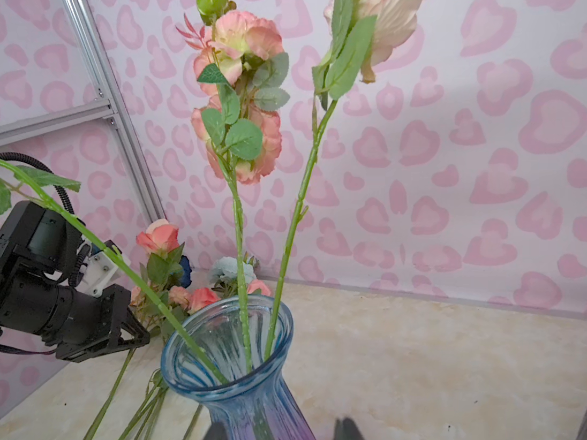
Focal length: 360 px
What's the depth to point (212,113)? No need to be exact.
About 12 inches
In three-dimensional space, how far apart are point (28,420) and point (122,390)? No need to be exact.
About 6 inches
Where along the depth axis is point (99,274), counting from the camera? No need to be exact.
About 18 inches
What's the range from the camera to point (28,420)? No need to be exact.
About 21 inches
What's the z-distance of point (124,301) from the camera? No need to be exact.
About 17 inches
Can you tell how far point (38,362) is from the camera? No need to be exact.
About 27 inches
Depth of point (273,378) from the viewer? No need to be exact.
About 10 inches
